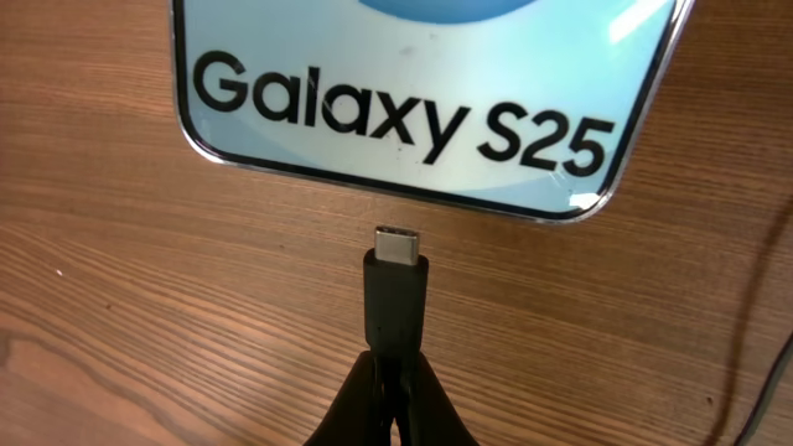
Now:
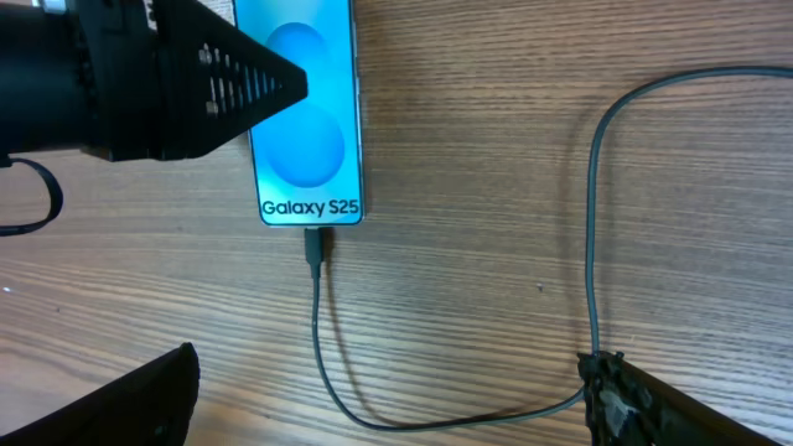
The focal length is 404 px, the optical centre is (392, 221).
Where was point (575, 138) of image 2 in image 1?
[789, 240]
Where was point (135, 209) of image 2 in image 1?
[238, 217]
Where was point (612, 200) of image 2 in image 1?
out of view
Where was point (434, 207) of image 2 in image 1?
[597, 283]
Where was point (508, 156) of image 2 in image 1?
[700, 245]
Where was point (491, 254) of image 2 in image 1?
[655, 349]
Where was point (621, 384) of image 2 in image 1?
on the gripper
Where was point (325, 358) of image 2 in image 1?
hidden
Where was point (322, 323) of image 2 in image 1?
hidden
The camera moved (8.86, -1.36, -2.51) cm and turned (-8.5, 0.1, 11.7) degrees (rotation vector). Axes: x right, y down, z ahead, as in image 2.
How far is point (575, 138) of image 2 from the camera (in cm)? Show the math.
Same point in image 1: (789, 240)
Lens distortion: small
Corrected for the turn = (789, 240) rotated by (8.5, -0.1, -11.7) degrees = (785, 98)
Shift in x = 785 - 575 = 210 px
Pixels from centre = 785 - 392 = 393 px
Depth = (focal length * move right - pixels from centre * move ahead) / shift = (404 * 8.86 - 393 * (-2.51)) / 210 = (3579.44 - (-986.43)) / 210 = 4565.87 / 210 = 21.7 cm
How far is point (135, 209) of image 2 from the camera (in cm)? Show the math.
Same point in image 1: (238, 217)
Lens distortion: small
Corrected for the turn = (238, 217) rotated by (8.5, -0.1, -11.7) degrees = (232, 189)
Shift in x = 232 - 135 = 97 px
Pixels from centre = 232 - 392 = -160 px
Depth = (focal length * move right - pixels from centre * move ahead) / shift = (404 * 8.86 - (-160) * (-2.51)) / 97 = (3579.44 - 401.6) / 97 = 3177.84 / 97 = 32.8 cm
